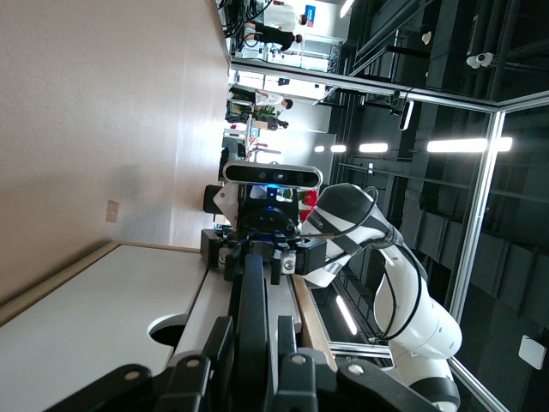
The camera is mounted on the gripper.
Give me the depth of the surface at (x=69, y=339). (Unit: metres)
0.19 m
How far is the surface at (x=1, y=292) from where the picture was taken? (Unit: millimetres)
206 mm
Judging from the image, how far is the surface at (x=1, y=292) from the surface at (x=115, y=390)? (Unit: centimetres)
16 cm
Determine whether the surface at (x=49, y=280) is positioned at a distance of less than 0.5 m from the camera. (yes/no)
yes
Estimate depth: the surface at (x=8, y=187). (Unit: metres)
0.20 m
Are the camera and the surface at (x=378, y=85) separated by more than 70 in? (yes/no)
no
